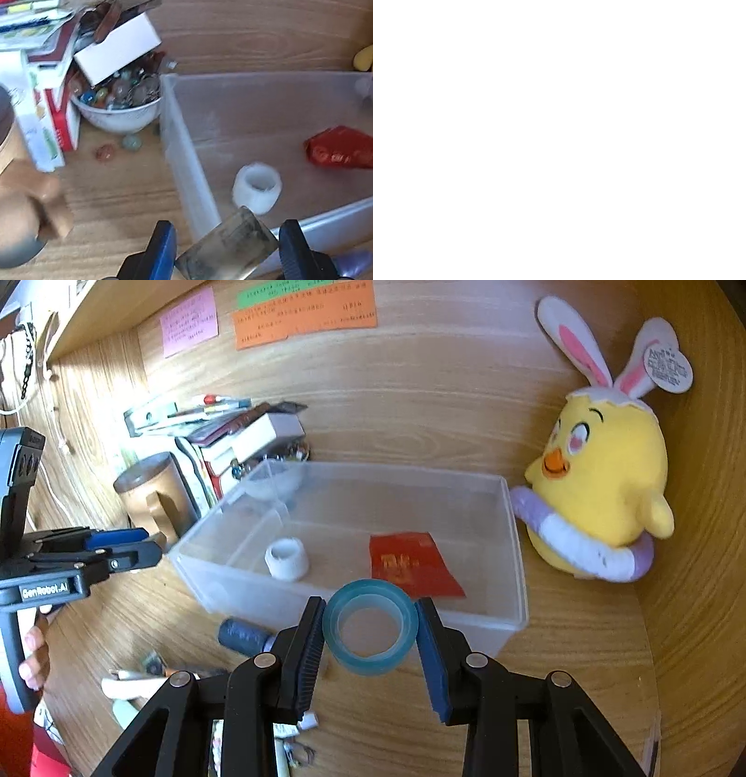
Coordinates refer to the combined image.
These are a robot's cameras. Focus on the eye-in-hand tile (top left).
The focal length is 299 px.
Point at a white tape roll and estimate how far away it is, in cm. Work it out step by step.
Pixel: (257, 187)
Edges: (235, 179), (278, 197)
Size in pixels = √((278 − 235)² + (197 − 179)²) = 47 px
Physical size ≈ 3.7 cm
Depth = focal length × physical size / size in pixels = 299 × 3.7 / 47 = 23.5 cm
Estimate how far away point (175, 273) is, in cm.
20.1
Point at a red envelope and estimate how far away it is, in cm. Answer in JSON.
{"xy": [365, 154], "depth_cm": 25.7}
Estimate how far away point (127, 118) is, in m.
0.25
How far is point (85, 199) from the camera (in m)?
0.23
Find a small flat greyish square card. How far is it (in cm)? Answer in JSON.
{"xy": [226, 260], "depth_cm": 11.2}
